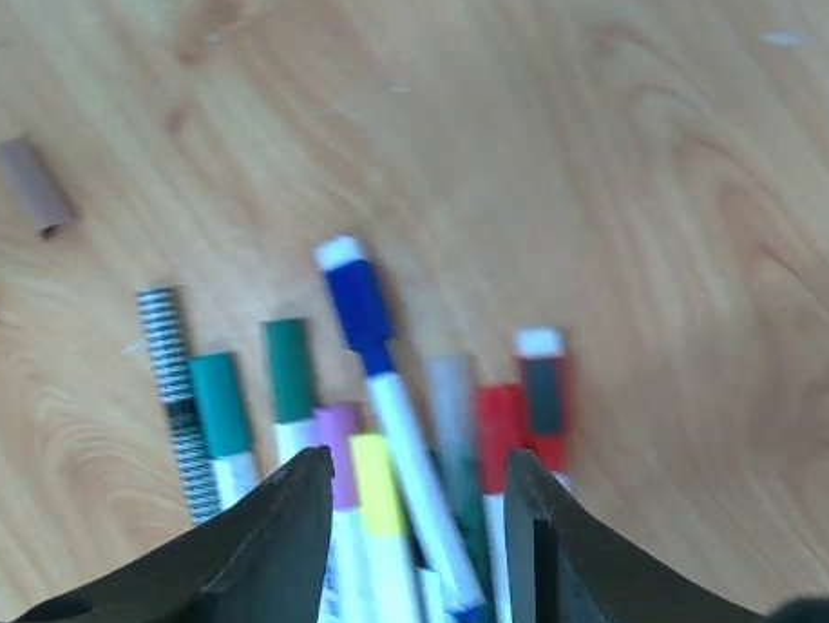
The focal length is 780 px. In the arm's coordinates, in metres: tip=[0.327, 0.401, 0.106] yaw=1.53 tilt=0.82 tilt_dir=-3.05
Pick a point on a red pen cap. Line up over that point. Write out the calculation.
Red pen cap: at (500, 397)
Going straight down, the gripper lands at: (464, 416)
Offset right in the image: about 0.011 m
Offset up in the image: about 0.006 m
Image right, in the arm's axes = (cos(yaw), sin(yaw)) = (cos(1.53), sin(1.53)) = (0.041, 0.999)
Image up, in the arm's axes = (-sin(yaw), cos(yaw)) = (-0.999, 0.041)
Move = offset right * image right + offset up * image up = 0.011 * (0.041, 0.999) + 0.006 * (-0.999, 0.041) = (-0.006, 0.011) m
New position = tip + move = (0.327, 0.401) + (-0.006, 0.011) = (0.321, 0.412) m
Length of the move = sqrt((-0.006)^2 + 0.011^2) = 0.013 m
Lined up already (within 0.02 m)? 0.013 < 0.02, so yes
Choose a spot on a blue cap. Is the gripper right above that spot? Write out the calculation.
Blue cap: at (344, 265)
Going straight down, the gripper lands at: (464, 416)
Offset right in the image: about -0.034 m
Offset up in the image: about 0.043 m
Image right, in the arm's axes = (cos(yaw), sin(yaw)) = (cos(1.53), sin(1.53)) = (0.041, 0.999)
Image up, in the arm's axes = (-sin(yaw), cos(yaw)) = (-0.999, 0.041)
Move = offset right * image right + offset up * image up = -0.034 * (0.041, 0.999) + 0.043 * (-0.999, 0.041) = (-0.044, -0.032) m
New position = tip + move = (0.327, 0.401) + (-0.044, -0.032) = (0.283, 0.369) m
Length of the move = sqrt((-0.044)^2 + (-0.032)^2) = 0.054 m
Lined up (within 0.02 m)? 0.054 >= 0.02, so no
